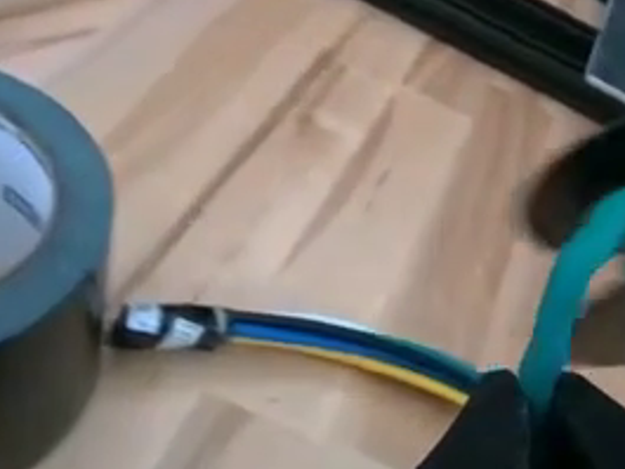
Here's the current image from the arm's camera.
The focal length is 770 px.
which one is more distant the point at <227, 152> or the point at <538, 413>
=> The point at <227, 152>.
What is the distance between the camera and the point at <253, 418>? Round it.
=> 10 inches.
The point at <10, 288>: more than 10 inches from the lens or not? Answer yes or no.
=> No.
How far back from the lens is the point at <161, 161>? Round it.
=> 13 inches.
